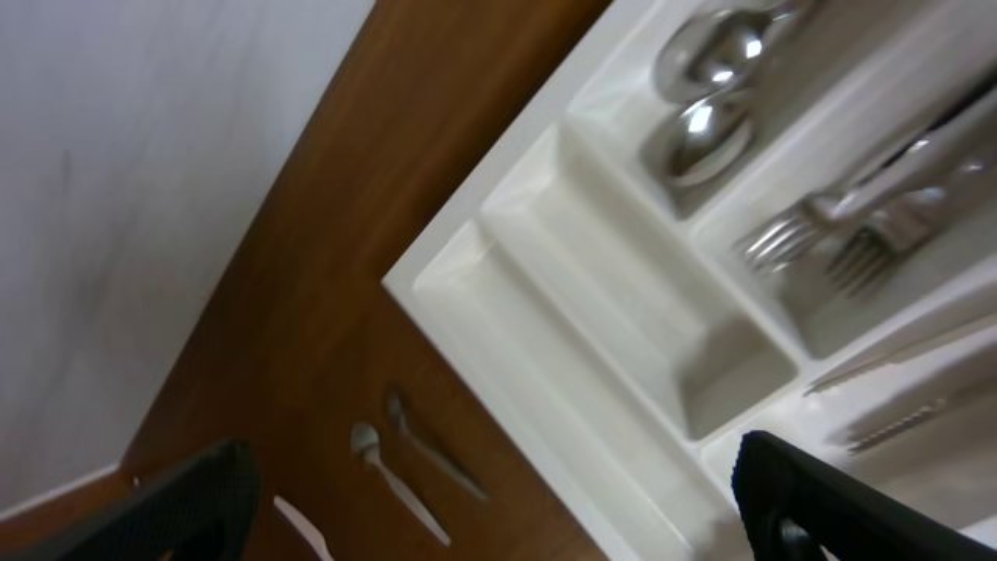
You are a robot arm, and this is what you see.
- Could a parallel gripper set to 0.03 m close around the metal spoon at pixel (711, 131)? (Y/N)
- N.
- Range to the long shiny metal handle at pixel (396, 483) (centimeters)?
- Around 47.4 cm.
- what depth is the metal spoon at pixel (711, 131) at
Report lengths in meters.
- Around 0.299 m.
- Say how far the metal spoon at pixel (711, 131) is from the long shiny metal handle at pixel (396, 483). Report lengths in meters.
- Around 0.397 m.
